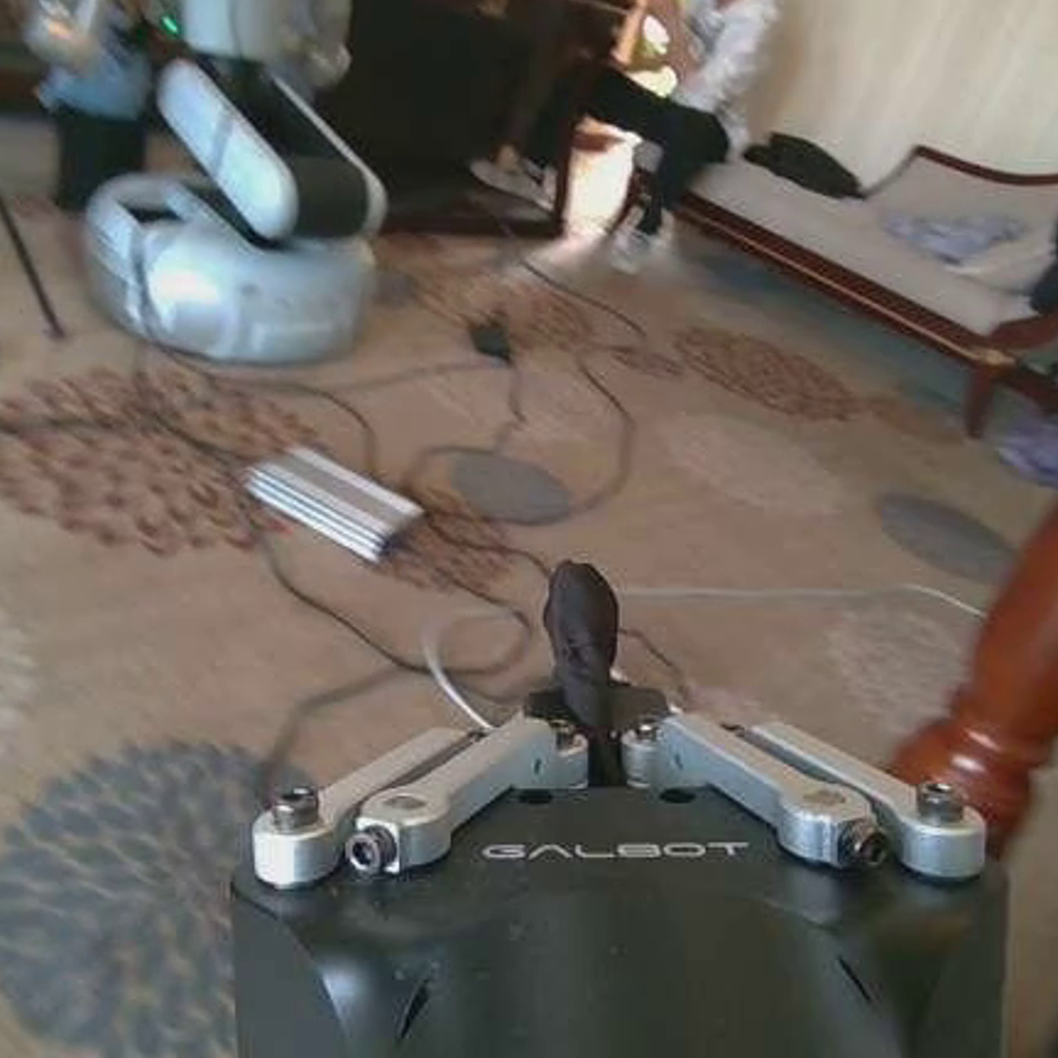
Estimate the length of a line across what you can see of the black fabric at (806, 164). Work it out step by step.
Real size ~ 44.6 cm
Edge pixels: (762, 142), (862, 192)
Apparent size = sqrt((862 - 762)**2 + (192 - 142)**2) = 112 px
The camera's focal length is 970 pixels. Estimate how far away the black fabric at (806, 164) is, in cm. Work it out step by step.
Distance from the camera = focal length * real size / apparent size = 970 * 44.6 / 112 = 386.3 cm
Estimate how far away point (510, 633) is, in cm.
147.3
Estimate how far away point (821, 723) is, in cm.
149.8
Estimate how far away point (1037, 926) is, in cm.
131.2
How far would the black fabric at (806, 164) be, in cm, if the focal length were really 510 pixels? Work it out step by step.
Distance from the camera = focal length * real size / apparent size = 510 * 44.6 / 112 = 203.1 cm
